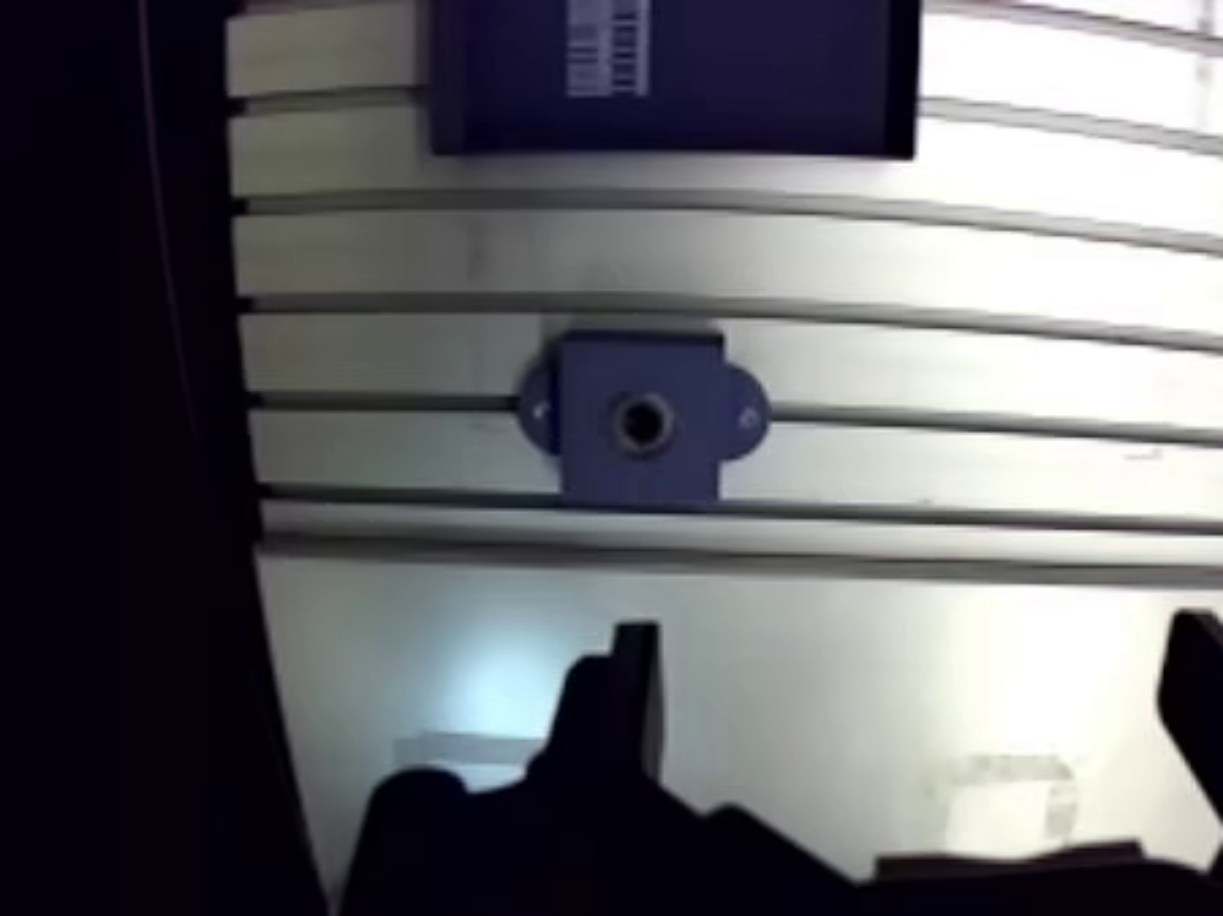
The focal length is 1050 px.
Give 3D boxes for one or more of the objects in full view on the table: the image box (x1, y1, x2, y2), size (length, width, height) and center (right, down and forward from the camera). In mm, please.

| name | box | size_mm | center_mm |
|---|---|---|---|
| blue mounting block | [516, 332, 769, 508] | [115, 81, 21] | [15, -20, 487] |

